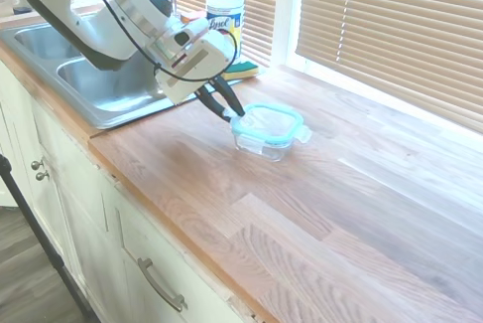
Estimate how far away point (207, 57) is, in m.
0.744
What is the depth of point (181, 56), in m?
0.767
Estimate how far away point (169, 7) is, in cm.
68.3
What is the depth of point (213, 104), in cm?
81.3
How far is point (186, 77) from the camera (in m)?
0.798
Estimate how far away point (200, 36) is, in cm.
72.1
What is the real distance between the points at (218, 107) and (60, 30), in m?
0.353
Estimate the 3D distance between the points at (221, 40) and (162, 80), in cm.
17.5
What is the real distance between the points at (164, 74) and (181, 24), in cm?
11.5
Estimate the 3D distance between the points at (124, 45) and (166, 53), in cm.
10.5
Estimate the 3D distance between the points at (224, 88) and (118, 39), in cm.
23.1
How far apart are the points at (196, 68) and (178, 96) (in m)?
0.098
